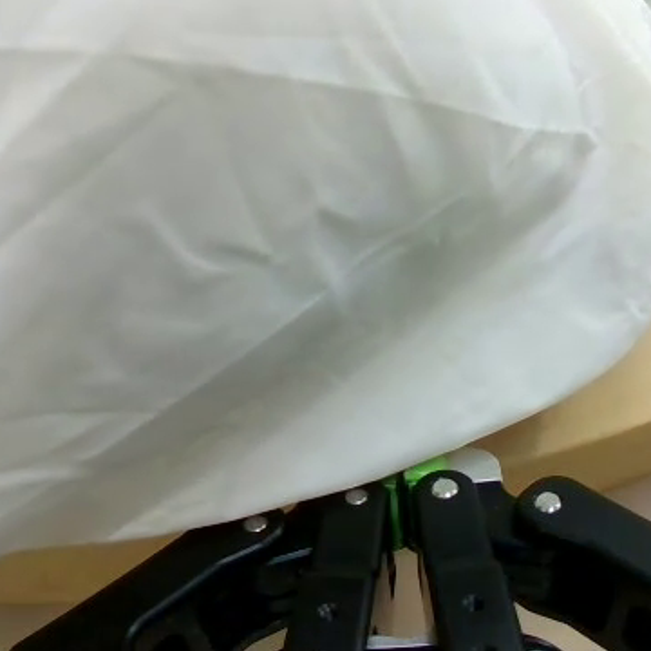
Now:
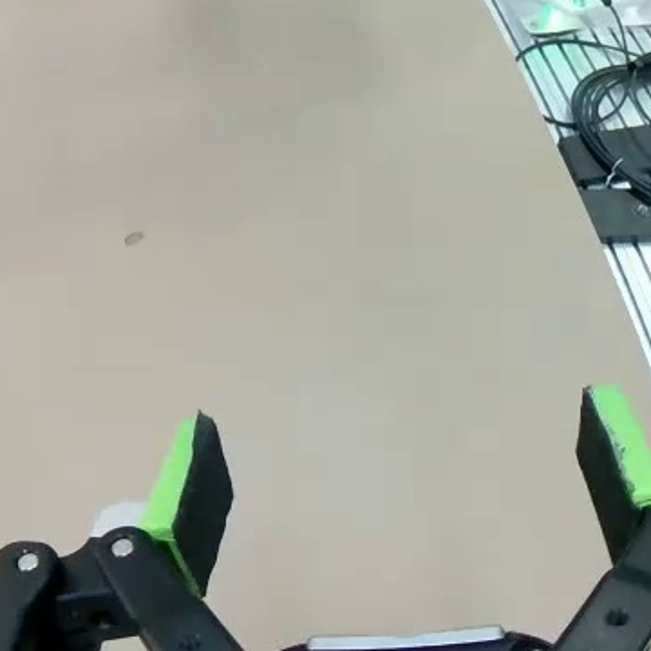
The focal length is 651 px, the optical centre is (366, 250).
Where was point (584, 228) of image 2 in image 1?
out of view
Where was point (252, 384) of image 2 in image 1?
hidden
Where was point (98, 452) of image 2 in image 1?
out of view
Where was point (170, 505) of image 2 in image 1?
on the gripper
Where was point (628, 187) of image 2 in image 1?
out of view
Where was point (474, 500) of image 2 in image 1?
out of view
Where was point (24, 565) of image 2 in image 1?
on the gripper
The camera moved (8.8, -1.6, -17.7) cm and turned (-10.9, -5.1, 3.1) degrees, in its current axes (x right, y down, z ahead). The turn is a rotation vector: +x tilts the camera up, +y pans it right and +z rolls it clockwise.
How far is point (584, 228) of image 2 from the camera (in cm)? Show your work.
In image 1: out of view, so can't triangulate
Depth ≈ 50.7 cm
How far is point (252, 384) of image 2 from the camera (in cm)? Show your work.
In image 1: hidden, so can't triangulate
Depth ≈ 43.3 cm
